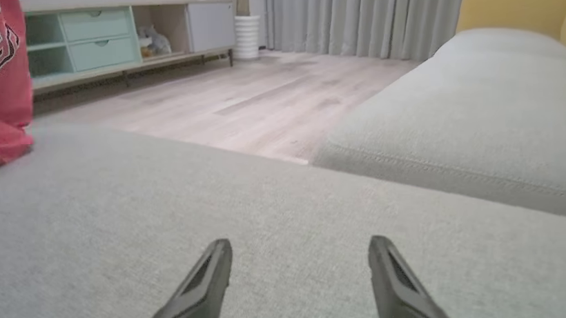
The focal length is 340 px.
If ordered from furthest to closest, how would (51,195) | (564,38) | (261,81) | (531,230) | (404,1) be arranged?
1. (404,1)
2. (261,81)
3. (564,38)
4. (51,195)
5. (531,230)

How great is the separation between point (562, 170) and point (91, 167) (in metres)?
0.52

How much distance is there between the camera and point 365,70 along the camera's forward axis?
9.670 feet

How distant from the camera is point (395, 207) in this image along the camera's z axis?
10.22 inches

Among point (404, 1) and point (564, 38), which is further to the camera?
point (404, 1)

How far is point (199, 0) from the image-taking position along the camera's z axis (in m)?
2.67

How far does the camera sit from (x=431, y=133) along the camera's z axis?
1.601 feet

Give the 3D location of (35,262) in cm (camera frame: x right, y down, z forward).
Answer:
(-15.2, 6.3, 20.2)

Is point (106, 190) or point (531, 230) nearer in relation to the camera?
point (531, 230)

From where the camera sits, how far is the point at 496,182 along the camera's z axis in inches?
16.02

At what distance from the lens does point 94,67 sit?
2055 mm

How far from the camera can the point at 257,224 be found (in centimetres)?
23.1

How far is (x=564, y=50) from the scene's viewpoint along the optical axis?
1.38 meters

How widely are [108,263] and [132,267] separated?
0.053ft

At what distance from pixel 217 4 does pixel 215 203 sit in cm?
284.8

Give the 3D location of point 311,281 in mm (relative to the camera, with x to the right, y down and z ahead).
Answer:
(15, 66, 176)

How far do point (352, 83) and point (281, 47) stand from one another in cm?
173.5

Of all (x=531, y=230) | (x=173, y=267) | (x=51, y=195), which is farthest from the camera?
(x=51, y=195)

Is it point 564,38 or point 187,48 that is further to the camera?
point 187,48

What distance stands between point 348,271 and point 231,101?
194.4 cm

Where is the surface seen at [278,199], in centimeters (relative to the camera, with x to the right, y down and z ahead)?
(-0.4, 3.3, 27.0)

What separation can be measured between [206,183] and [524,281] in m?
0.24

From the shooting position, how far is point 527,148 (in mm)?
431
